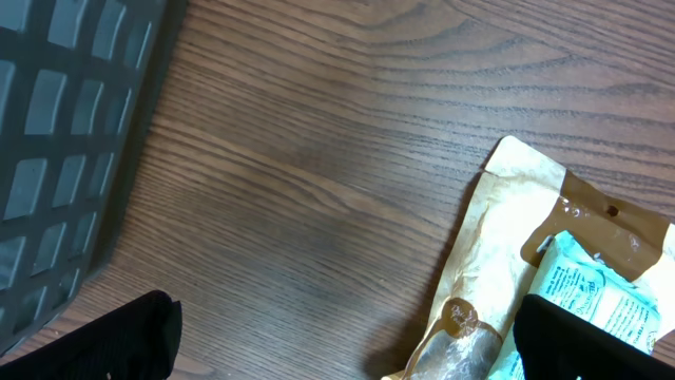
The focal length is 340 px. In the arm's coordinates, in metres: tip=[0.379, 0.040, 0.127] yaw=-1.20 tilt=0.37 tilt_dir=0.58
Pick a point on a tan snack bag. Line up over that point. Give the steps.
Tan snack bag: at (533, 202)
Going straight down, the gripper lands at: (354, 221)
Gap right in the image ≈ 0.108 m
Gap up in the image ≈ 0.017 m
Image right, in the arm's axes = (cos(yaw), sin(yaw)) = (cos(-1.20), sin(-1.20)) = (0.362, -0.932)
Image up, in the arm's axes = (-sin(yaw), cos(yaw)) = (0.932, 0.362)
Move = gap right · image right + gap up · image up = 0.108 · (0.362, -0.932) + 0.017 · (0.932, 0.362) = (0.055, -0.095) m
Goal = tip + move = (0.379, 0.040) + (0.055, -0.095) = (0.434, -0.055) m
Distance to move = √(0.055² + (-0.095)²) = 0.110 m
Lined up before moving (within 0.02 m)? 0.110 ≥ 0.02, so no
